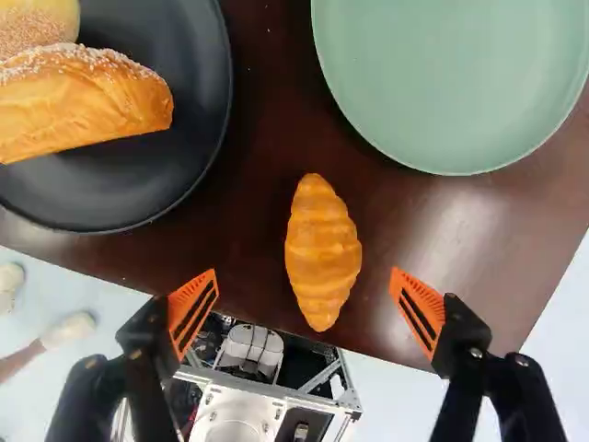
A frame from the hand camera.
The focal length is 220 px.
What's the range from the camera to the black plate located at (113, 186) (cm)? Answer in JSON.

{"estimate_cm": 19.3}

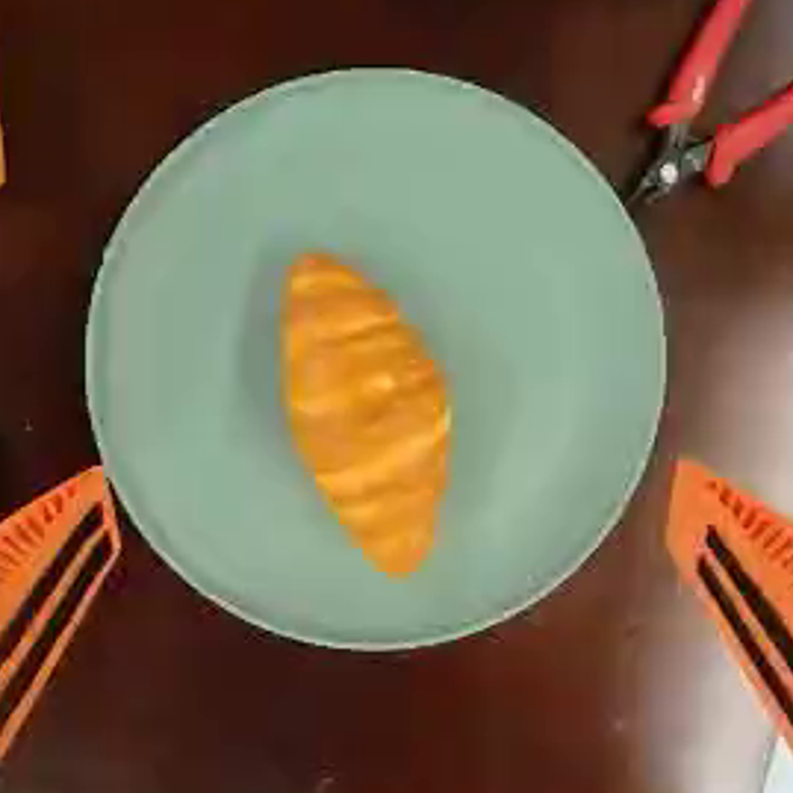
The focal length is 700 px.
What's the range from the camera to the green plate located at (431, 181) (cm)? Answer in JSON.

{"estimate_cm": 32.5}

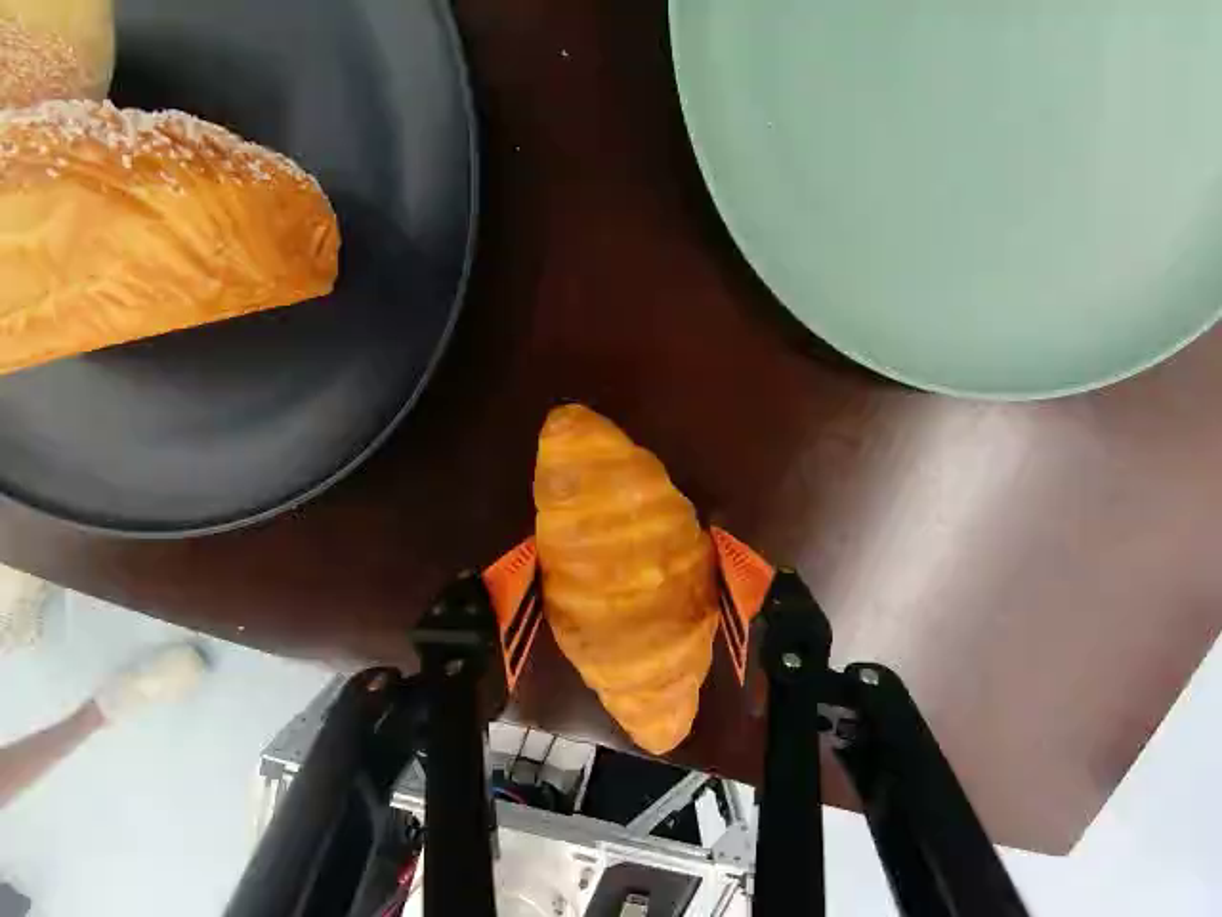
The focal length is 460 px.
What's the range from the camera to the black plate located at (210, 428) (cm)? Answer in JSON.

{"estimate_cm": 17.4}

